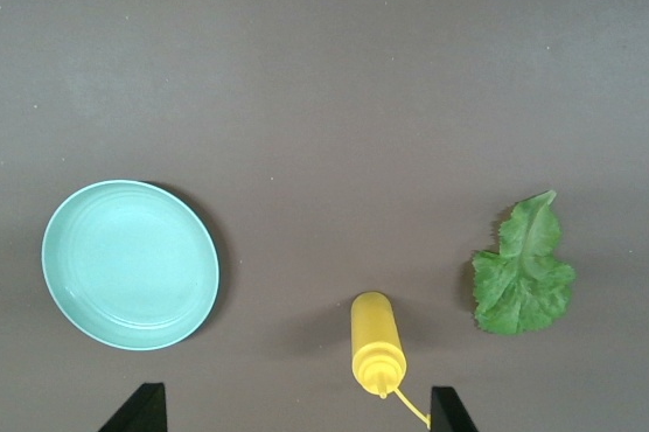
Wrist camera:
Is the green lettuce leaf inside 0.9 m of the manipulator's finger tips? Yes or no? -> Yes.
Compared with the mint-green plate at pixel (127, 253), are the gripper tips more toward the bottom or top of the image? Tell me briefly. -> The gripper tips are closer to the bottom edge than the mint-green plate at pixel (127, 253).
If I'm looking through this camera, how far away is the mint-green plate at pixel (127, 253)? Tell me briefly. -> Close to 0.517 m.
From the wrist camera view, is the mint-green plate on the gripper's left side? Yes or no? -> Yes.
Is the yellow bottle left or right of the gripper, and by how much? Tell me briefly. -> Just about 0.053 m to the right.
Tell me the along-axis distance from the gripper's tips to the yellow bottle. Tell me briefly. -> Approx. 0.207 m.
